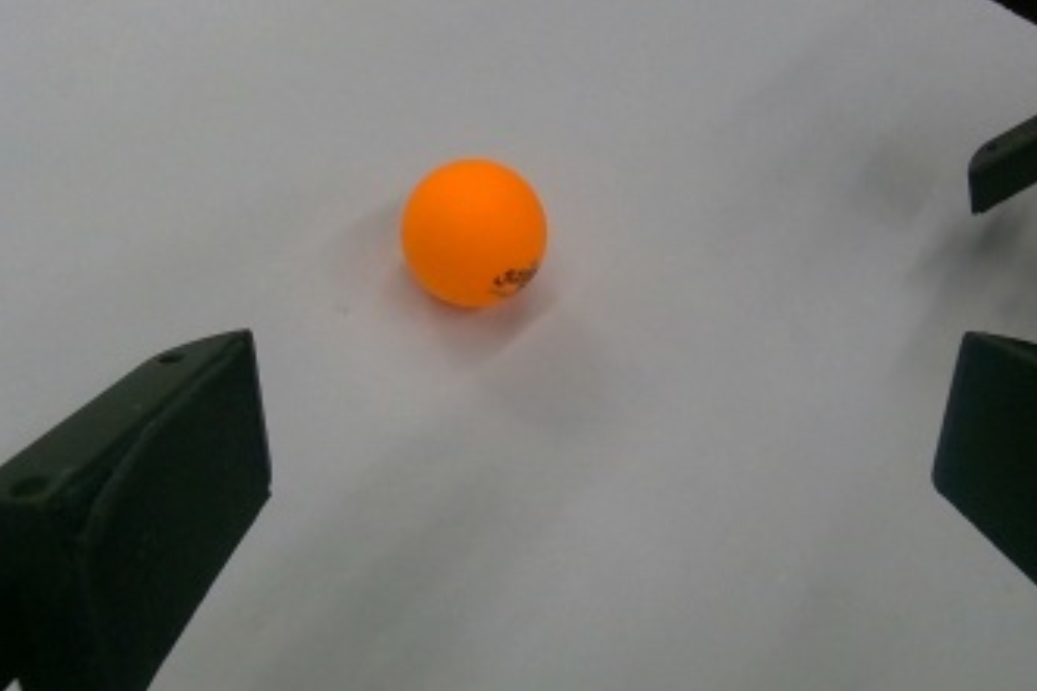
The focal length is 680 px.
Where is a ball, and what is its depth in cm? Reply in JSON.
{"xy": [476, 232], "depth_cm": 17.3}
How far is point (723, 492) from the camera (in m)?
0.185
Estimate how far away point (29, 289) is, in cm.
17.5
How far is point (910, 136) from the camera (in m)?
0.293
